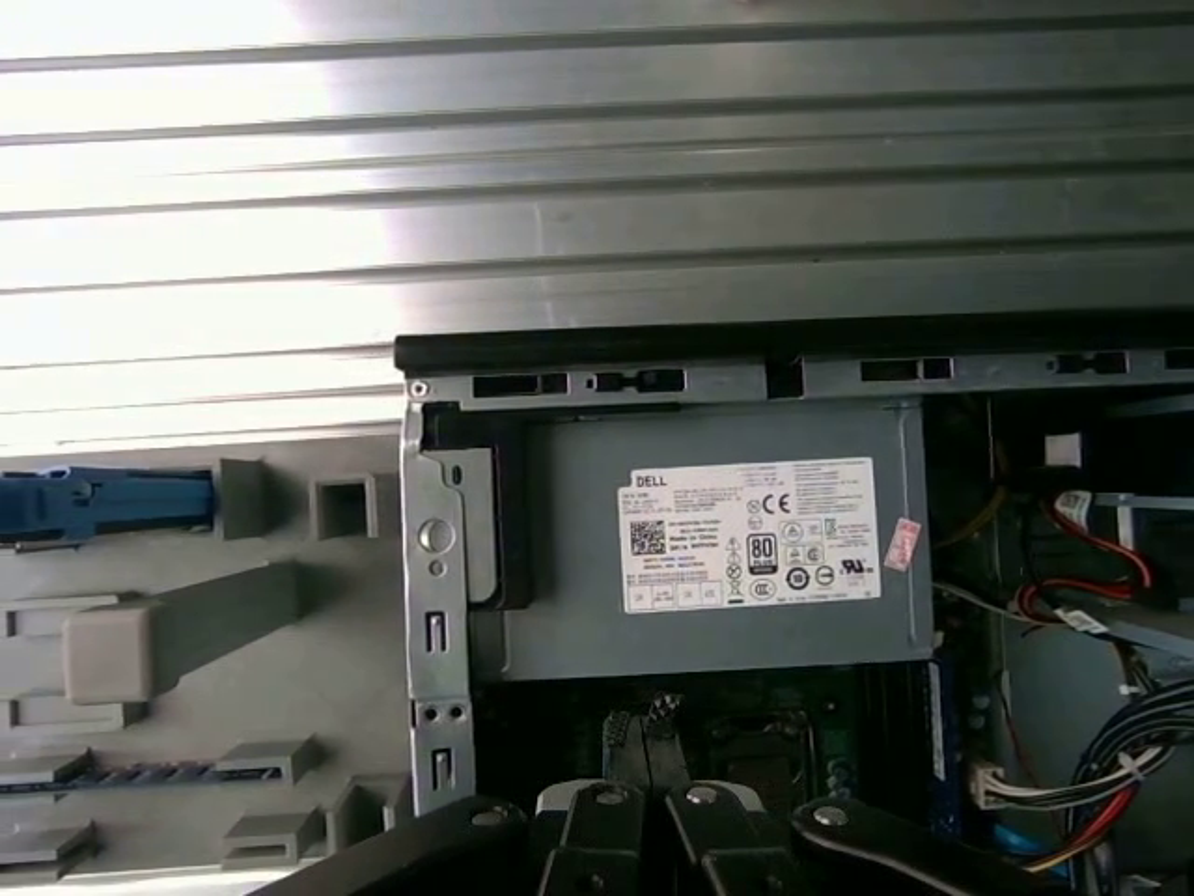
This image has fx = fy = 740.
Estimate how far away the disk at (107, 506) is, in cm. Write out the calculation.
True span: about 2.2 cm
Endpoints: (107, 469), (107, 532)
Span in the image = 532 - 469 = 63 px
Depth = focal length * true span / span in the image = 740 * 2.2 / 63 = 25.8 cm
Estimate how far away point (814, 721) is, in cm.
35.6
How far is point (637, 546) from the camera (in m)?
0.218
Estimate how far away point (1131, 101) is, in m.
0.384
